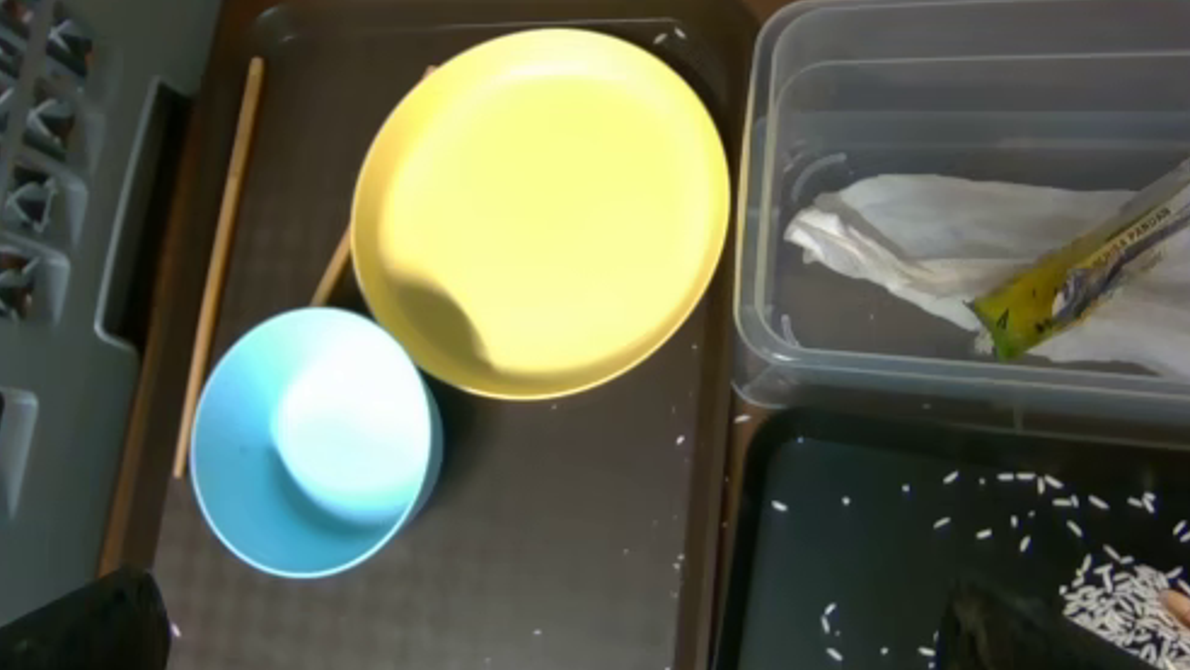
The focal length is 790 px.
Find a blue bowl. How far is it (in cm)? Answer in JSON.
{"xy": [315, 448], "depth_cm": 39.7}
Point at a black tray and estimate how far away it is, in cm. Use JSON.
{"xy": [857, 557], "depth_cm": 33.0}
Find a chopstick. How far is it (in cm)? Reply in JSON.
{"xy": [255, 66], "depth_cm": 44.9}
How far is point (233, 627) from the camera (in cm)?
39.2
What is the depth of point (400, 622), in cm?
37.1
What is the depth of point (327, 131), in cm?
43.4
